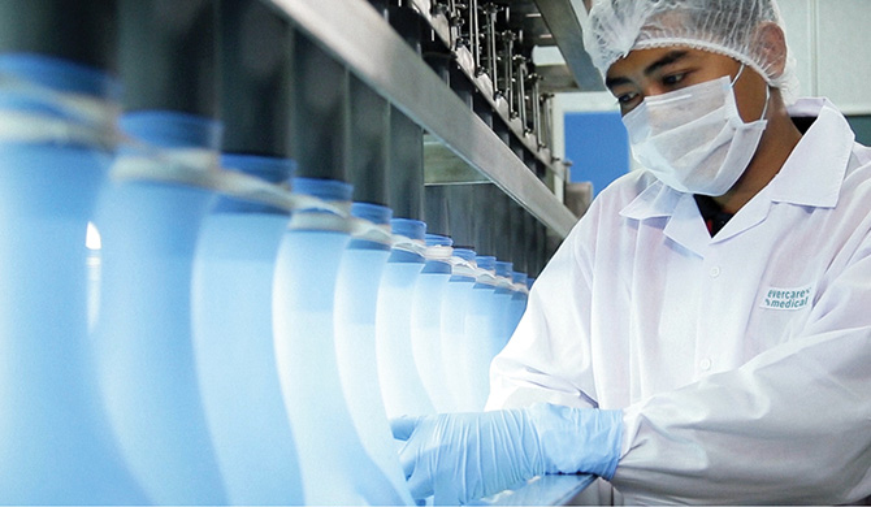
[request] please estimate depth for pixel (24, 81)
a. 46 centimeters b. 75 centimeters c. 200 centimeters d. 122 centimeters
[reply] b. 75 centimeters
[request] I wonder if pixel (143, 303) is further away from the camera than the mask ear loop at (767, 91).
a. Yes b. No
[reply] b. No
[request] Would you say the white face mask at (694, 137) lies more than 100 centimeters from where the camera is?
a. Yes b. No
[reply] a. Yes
